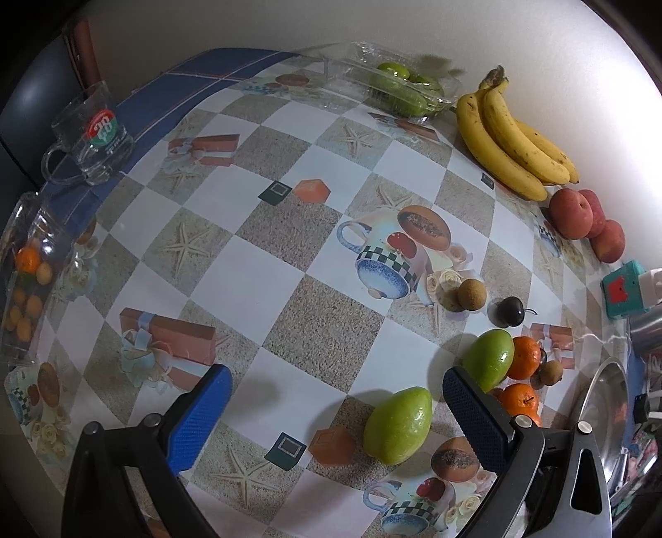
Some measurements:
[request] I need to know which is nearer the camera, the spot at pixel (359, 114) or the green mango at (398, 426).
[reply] It looks like the green mango at (398, 426) is nearer.
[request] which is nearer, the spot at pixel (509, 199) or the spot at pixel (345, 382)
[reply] The spot at pixel (345, 382) is nearer.
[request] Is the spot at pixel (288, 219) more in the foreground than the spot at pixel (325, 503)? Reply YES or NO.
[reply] NO
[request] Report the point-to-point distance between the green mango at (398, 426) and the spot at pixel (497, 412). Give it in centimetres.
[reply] They're about 7.1 cm apart.
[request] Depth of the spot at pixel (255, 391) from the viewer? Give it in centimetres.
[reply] It's 15.6 cm away.
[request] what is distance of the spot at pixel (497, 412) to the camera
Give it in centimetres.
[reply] Approximately 7.0 cm.
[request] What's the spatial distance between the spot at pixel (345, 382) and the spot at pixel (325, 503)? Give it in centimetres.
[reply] Around 9.5 cm, point to point.
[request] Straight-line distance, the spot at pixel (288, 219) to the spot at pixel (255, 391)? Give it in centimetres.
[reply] Straight line: 13.4 cm.
